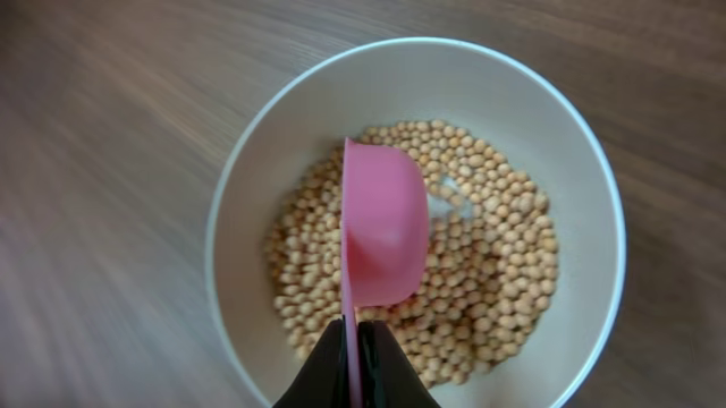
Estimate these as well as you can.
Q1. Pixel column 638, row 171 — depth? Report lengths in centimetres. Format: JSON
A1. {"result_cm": 20.3}

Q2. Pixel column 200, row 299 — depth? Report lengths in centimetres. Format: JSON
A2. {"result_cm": 30.1}

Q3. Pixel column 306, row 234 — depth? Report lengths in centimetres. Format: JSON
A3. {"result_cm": 20.2}

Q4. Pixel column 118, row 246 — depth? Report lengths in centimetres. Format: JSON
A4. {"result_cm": 35.3}

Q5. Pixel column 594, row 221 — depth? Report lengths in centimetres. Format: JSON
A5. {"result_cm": 12.7}

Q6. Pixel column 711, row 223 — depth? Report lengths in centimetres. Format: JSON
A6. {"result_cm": 18.6}

